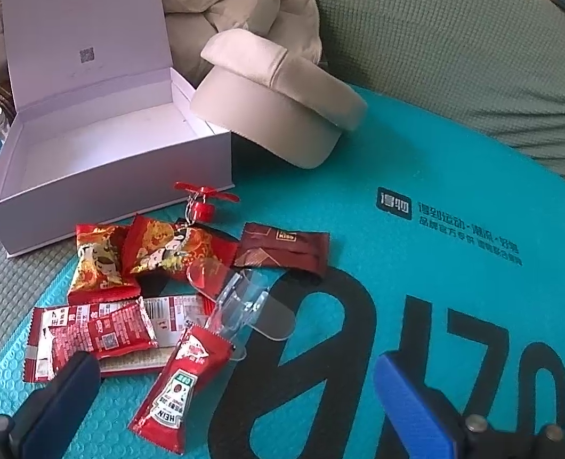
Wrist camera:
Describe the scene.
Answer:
Several small, mostly red snack-like packets lie on a teal surface printed with large black characters. An open pale box and a rounded beige fabric item sit behind them. Gripper fingers show at the lower edge of the view.
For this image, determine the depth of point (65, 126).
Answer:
13.9 inches
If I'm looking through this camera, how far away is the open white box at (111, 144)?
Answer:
13.3 inches
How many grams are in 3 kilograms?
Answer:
3000 grams
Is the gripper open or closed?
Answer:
The gripper is open, with its two fingers spread apart.
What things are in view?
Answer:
There are several red packets, a dark red packet, an open pale box, a beige fabric item, a small red item with a propeller shape, a clear plastic piece and a teal printed surface.
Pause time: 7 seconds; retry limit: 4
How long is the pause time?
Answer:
The pause time is 7 seconds.
